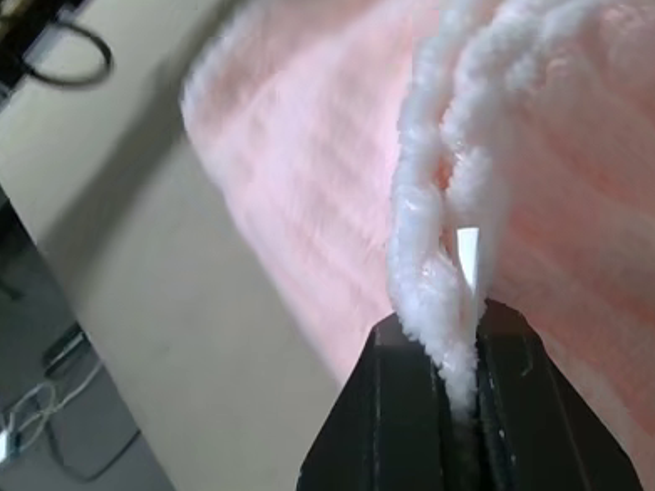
Measured in 3D, the distance from pixel column 109, row 262 to pixel column 195, row 237 is 6.3 centimetres.
Measured from the camera, pixel column 153, row 175 is 33.2 centimetres away.
Pixel column 195, row 237 sits 27.6 centimetres from the camera.
Relative to the camera, pixel column 404, row 201 sits at a depth of 8.2 centimetres.
